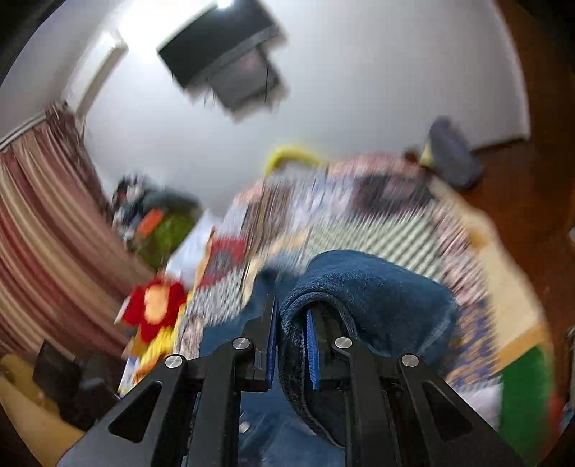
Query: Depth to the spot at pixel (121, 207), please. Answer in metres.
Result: Around 1.492 metres.
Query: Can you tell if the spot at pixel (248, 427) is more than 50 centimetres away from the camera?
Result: No.
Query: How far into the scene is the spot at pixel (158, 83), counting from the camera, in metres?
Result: Around 1.099 metres.
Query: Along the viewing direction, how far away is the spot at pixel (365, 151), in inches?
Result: Around 54.7 inches.
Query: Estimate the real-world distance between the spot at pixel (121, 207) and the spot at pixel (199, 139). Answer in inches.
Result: Around 36.1 inches.
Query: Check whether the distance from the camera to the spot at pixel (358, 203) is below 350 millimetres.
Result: No.
